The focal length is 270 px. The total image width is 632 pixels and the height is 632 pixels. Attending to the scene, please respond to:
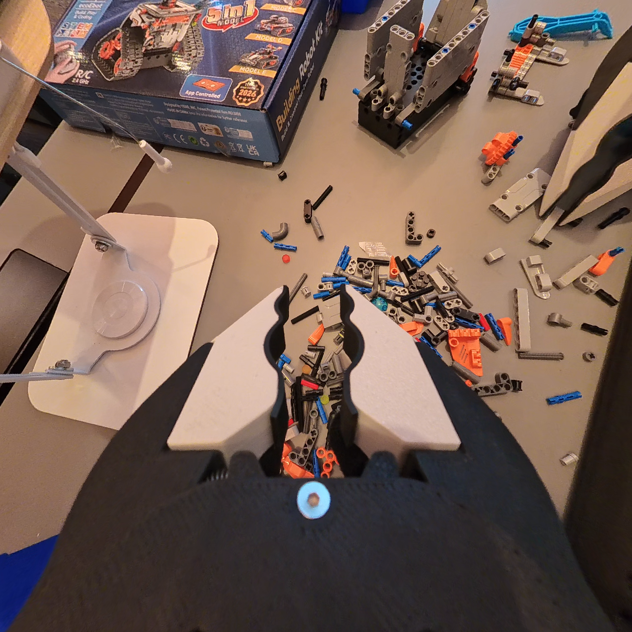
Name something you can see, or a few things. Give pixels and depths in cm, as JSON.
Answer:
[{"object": "grey desk", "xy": [222, 191], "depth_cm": 30.4}, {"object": "blue cardboard kit box", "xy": [191, 85], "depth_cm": 26.4}]

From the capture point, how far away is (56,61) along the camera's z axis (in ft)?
1.005

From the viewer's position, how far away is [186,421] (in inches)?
2.65

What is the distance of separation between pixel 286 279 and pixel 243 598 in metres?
0.243

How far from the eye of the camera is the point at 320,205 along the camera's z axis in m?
0.282

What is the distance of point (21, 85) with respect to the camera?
0.146m

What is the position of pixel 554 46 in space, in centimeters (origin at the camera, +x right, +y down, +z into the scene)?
(25.6, -29.0, 28.5)

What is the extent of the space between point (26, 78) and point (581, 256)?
1.352 feet

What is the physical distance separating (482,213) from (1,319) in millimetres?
534

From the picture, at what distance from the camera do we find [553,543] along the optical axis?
4.7 centimetres

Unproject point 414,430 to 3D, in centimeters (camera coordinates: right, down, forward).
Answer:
(2.4, 2.8, 6.5)

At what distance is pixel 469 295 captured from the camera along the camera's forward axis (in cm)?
24.0

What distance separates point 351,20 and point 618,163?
34.6 centimetres

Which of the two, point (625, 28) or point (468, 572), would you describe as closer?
point (468, 572)

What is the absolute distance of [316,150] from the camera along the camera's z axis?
29.9cm

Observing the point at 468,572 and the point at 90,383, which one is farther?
the point at 90,383

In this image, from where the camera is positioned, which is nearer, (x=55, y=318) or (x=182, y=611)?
(x=182, y=611)

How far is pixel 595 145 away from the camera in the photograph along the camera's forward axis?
0.667 ft
